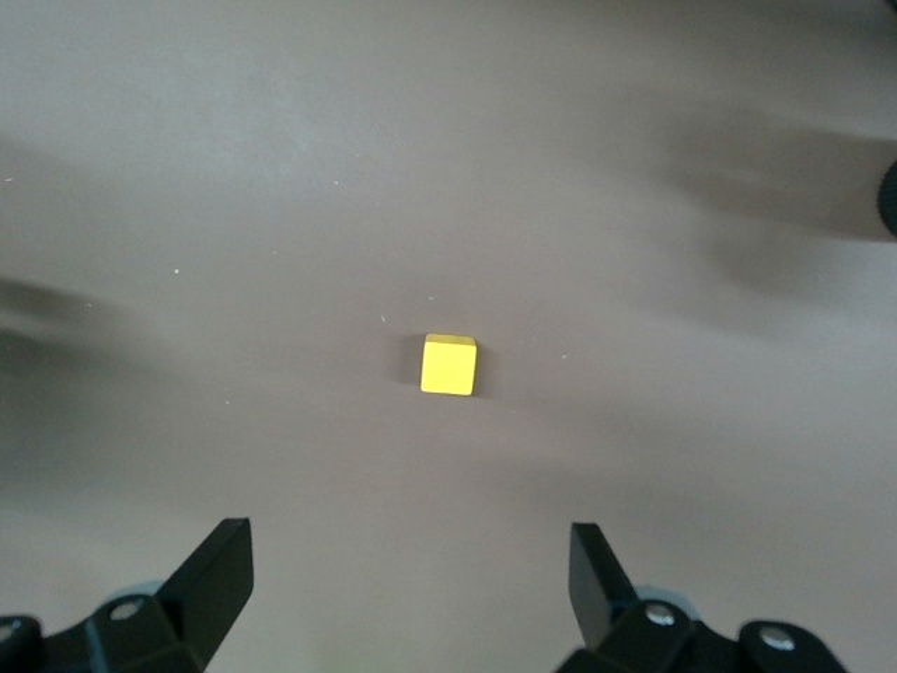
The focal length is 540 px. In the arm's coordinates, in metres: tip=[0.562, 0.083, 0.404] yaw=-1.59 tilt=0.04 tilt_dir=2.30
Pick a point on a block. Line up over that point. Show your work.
Block: pixel (449, 366)
Where the gripper would land: (447, 348)
Offset right in the image ≈ 0.001 m
Offset up in the image ≈ -0.018 m
Image right, in the arm's axes = (cos(yaw), sin(yaw)) = (cos(-1.59), sin(-1.59)) = (-0.019, -1.000)
Image up, in the arm's axes = (-sin(yaw), cos(yaw)) = (1.000, -0.019)
Move = offset right · image right + offset up · image up = 0.001 · (-0.019, -1.000) + (-0.018) · (1.000, -0.019) = (-0.018, -0.001) m
Goal = tip + move = (0.562, 0.083) + (-0.018, -0.001) = (0.544, 0.082) m
Distance to move = √((-0.018)² + (-0.001)²) = 0.018 m
Already lined up (within 0.02 m)? 0.018 < 0.02, so yes
